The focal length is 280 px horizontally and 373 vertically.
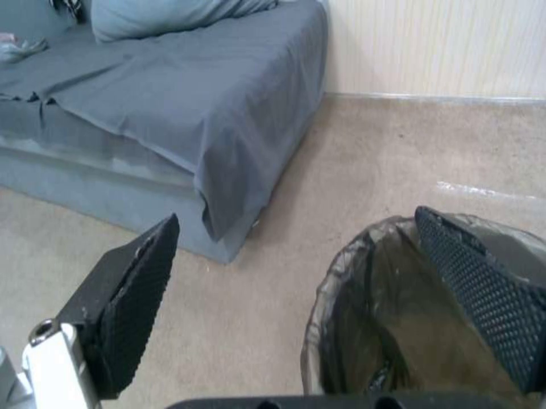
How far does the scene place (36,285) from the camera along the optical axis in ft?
2.148

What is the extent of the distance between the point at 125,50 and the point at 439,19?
3.207ft

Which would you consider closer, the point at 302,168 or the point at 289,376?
the point at 289,376

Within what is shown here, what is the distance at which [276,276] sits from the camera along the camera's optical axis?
0.620 m

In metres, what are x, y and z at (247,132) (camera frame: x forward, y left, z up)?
(0.524, 0.045, 0.107)

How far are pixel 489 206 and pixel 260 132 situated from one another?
0.556m

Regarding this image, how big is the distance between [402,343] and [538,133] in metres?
0.843

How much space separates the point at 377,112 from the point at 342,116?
0.123 metres

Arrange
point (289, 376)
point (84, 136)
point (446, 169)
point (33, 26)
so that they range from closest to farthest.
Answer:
point (289, 376)
point (84, 136)
point (446, 169)
point (33, 26)

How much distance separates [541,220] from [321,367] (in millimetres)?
671

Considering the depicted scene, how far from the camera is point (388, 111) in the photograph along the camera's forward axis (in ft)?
3.259

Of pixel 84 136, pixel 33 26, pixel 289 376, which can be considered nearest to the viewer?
pixel 289 376

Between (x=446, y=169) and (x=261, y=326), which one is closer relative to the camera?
(x=261, y=326)

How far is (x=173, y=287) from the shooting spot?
0.634 meters

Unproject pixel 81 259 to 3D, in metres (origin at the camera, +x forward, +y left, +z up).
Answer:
(0.695, 0.482, -0.099)

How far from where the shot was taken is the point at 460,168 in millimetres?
748

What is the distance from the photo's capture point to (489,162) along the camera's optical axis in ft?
2.450

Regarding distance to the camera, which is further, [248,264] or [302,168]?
[302,168]

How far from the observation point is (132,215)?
0.704 metres

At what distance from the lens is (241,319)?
1.866 ft

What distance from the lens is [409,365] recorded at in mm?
307

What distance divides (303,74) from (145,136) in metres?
0.442

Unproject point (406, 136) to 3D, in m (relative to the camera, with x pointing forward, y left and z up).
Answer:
(0.879, -0.432, 0.170)
